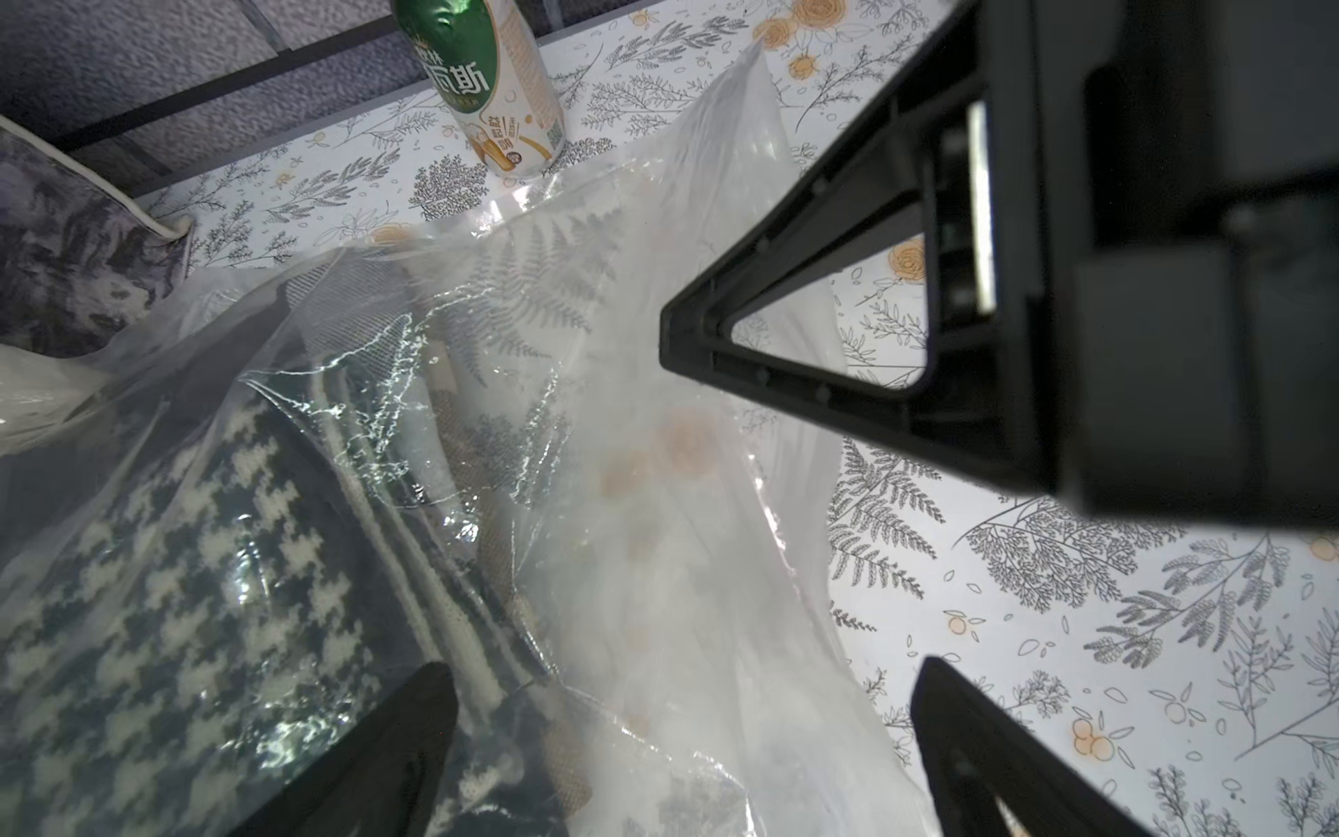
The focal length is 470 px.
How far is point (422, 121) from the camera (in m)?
0.36
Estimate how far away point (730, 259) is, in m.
0.10
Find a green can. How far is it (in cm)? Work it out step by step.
Location: (471, 39)
Opposite edges: (443, 99), (536, 45)
Size in pixels = sqrt((536 - 443)^2 + (99 - 45)^2) = 108 px
Physical size: about 6.1 cm
Depth = focal length * physical size / size in pixels = 470 * 6.1 / 108 = 26.5 cm
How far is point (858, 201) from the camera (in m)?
0.09
